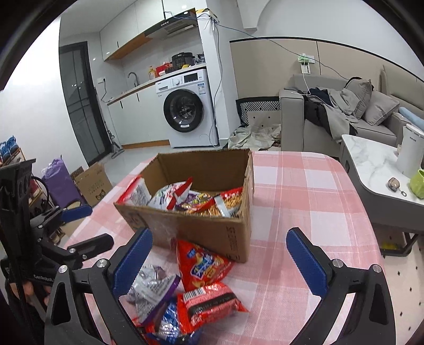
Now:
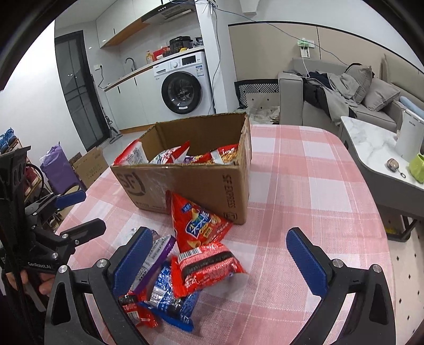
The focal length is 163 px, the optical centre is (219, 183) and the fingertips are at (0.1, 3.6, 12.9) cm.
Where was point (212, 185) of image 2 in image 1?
[216, 232]
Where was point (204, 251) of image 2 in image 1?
[208, 292]
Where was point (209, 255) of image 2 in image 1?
[213, 296]
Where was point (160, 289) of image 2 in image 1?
[167, 323]
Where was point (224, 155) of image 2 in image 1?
[227, 200]
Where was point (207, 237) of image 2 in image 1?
[210, 278]
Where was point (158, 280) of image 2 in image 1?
[165, 315]
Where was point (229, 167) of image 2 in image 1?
[233, 221]
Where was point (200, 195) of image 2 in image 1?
[204, 239]
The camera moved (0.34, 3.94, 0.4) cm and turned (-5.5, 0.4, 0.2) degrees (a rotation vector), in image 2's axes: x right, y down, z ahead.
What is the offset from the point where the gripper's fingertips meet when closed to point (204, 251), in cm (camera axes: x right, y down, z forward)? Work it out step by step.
In image 1: (208, 292)
Lens distortion: too large to triangulate
Estimated depth ≈ 17.7 cm
Right of the camera ≈ -1.8 cm
Down from the camera ≈ 8.0 cm
From the fingertips = (right, down, depth) - fingertips = (-1.8, 8.0, 17.7) - (0.1, 3.6, 12.9) = (-1.9, 4.4, 4.8) cm
If I closed now, would that point be between the fingertips? no
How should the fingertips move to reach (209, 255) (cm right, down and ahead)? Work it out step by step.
In image 1: (213, 296)
Lens distortion: too large to triangulate
Estimated depth ≈ 16.9 cm
Right of the camera ≈ -1.1 cm
Down from the camera ≈ 8.0 cm
From the fingertips = (right, down, depth) - fingertips = (-1.1, 8.0, 16.9) - (0.1, 3.6, 12.9) = (-1.2, 4.4, 4.0) cm
If I closed now, would that point be between the fingertips? no
